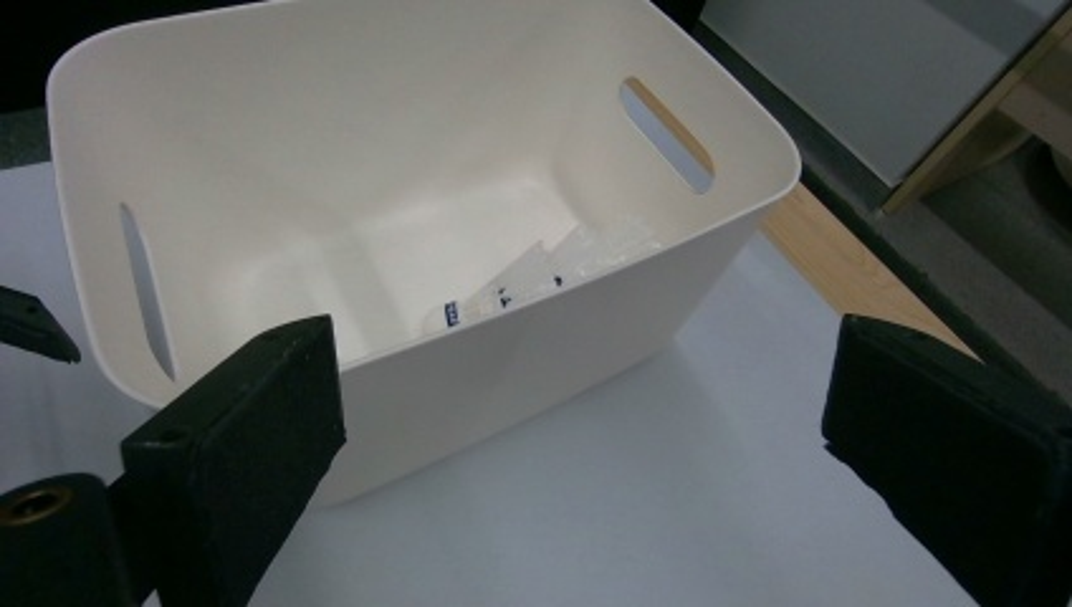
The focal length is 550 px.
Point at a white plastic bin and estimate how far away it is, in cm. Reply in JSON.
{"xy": [355, 158], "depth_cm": 31.6}
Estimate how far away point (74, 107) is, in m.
0.199
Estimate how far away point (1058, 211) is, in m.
1.422
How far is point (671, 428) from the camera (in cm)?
31.1
